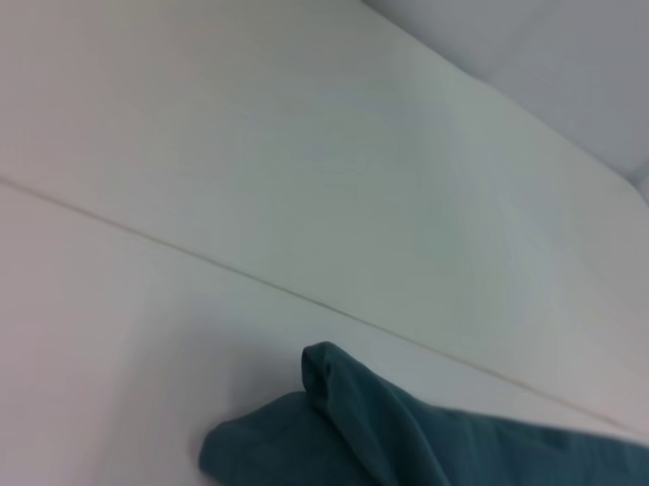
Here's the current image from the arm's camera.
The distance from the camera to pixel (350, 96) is 602 mm.
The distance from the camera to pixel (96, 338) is 265 mm.
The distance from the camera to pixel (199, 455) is 259 mm.
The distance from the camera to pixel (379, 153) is 558 mm.
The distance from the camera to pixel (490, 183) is 681 mm.
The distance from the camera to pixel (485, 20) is 883 mm.
